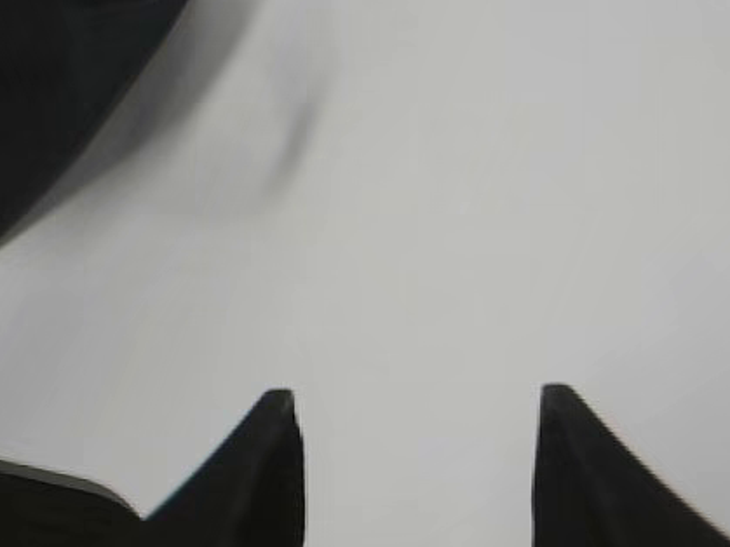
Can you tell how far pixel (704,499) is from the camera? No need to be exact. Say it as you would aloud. thirty-four centimetres
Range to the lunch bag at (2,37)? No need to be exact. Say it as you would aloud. thirty-nine centimetres
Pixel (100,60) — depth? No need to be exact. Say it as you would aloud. forty-five centimetres
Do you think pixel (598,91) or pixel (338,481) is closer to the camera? pixel (338,481)
